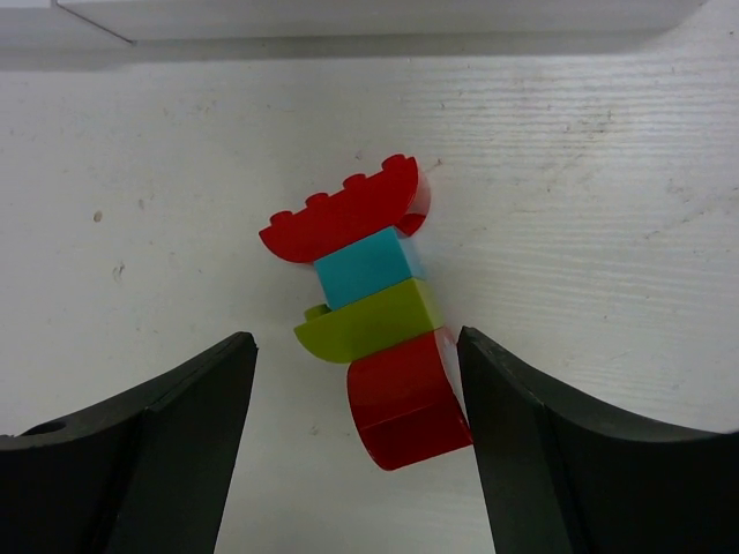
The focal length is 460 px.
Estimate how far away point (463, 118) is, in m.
0.179
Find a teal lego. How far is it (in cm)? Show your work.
Position in the image: (381, 260)
Opposite edges: (359, 241), (377, 292)
Size in the image = sqrt((377 - 359)^2 + (292 - 241)^2) = 54 px
Actual size: about 1.9 cm
Distance = focal length * actual size / size in the image = 460 * 1.9 / 54 = 16.2 cm
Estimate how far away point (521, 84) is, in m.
0.173
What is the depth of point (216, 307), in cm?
21.0
